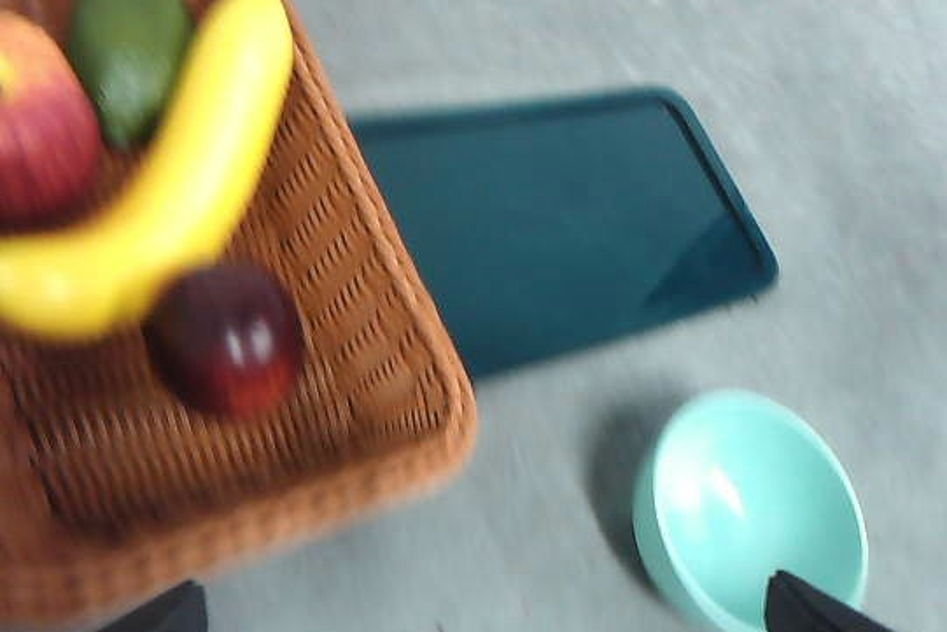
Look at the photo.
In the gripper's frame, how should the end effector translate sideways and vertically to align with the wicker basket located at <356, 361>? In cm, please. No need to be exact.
left: 6 centimetres and down: 4 centimetres
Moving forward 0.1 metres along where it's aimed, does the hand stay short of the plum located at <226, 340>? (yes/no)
yes
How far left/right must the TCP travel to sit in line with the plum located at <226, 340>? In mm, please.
left: 100 millimetres
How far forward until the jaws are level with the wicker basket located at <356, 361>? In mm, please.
246 millimetres
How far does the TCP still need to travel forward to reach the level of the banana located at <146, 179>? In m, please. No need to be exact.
0.24 metres
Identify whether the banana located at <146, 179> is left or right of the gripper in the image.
left
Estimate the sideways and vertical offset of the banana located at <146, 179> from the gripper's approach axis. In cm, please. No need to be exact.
left: 14 centimetres and up: 4 centimetres
